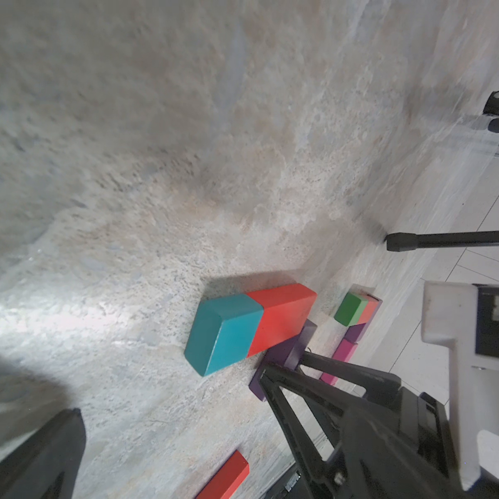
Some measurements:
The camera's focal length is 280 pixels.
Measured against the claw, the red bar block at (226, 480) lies right.
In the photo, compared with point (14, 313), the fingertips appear lower.
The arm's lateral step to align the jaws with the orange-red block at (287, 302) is 39 mm right.
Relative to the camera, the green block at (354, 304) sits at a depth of 273 mm.
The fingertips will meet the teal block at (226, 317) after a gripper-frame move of 5 mm right, 17 mm up and 30 mm forward.
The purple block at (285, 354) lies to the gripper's right.
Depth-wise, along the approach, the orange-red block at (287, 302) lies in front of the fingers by 61 mm.
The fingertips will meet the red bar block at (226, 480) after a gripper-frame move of 11 mm right, 174 mm down and 71 mm forward.
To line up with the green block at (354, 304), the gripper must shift right.
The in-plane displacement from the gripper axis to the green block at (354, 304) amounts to 137 mm right and 70 mm down.
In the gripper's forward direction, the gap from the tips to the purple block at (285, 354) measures 81 mm.
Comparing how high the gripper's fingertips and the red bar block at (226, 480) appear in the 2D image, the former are higher.
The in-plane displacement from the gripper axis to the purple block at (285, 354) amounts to 48 mm right and 51 mm down.
